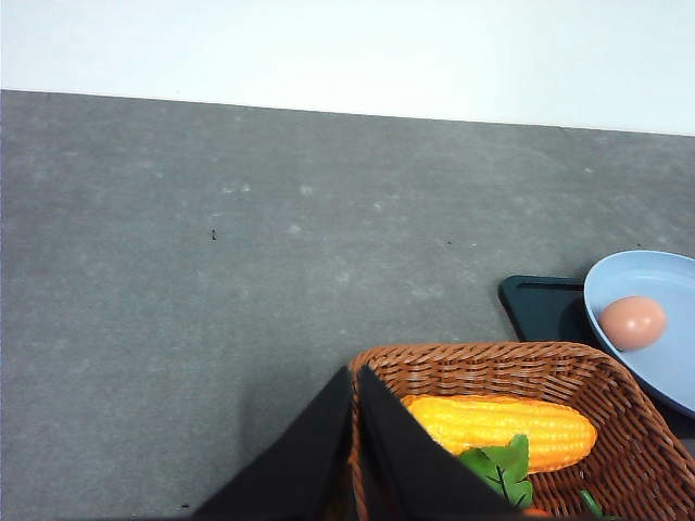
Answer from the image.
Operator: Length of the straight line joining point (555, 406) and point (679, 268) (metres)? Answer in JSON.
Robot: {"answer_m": 0.303}
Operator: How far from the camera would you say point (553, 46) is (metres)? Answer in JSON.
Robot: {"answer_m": 0.720}
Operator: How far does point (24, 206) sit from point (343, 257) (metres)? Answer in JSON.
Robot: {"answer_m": 0.306}
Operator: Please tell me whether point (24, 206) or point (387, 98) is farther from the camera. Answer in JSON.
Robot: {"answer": "point (387, 98)"}
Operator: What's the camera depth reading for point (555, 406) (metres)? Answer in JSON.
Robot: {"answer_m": 0.321}
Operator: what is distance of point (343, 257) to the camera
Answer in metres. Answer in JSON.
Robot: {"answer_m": 0.483}
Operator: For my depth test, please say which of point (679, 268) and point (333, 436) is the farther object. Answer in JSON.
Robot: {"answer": "point (679, 268)"}
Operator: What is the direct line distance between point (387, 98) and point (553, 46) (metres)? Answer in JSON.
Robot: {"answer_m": 0.251}
